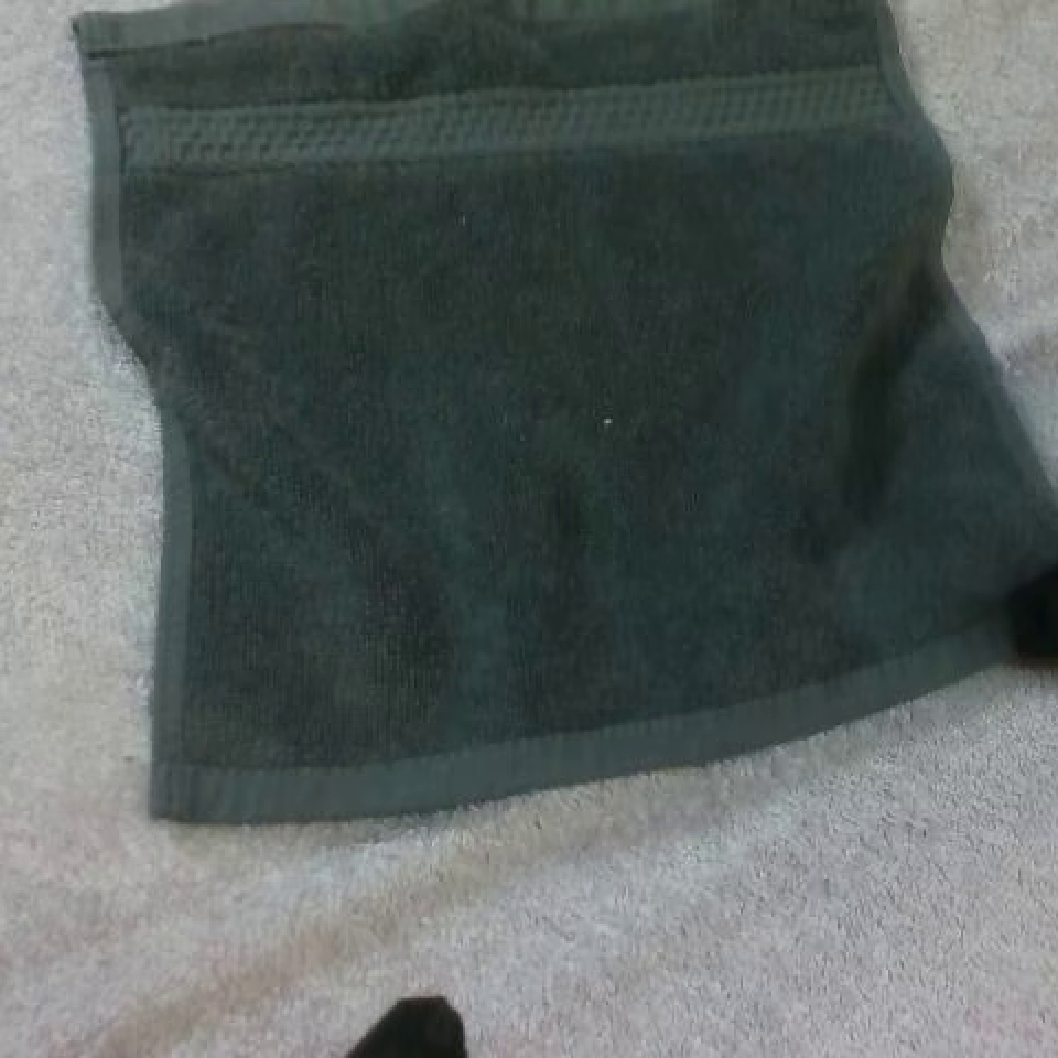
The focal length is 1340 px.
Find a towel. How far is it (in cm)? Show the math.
Location: (554, 419)
Edges: (161, 421), (979, 335)
Span in the image = √((979 - 161)² + (421 - 335)²) = 823 px
Physical span ≈ 25.1 cm
Depth = focal length · physical span / span in the image = 1340 · 25.1 / 823 = 40.9 cm
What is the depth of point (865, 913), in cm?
36.9
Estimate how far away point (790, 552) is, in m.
0.400
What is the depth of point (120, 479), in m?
0.372
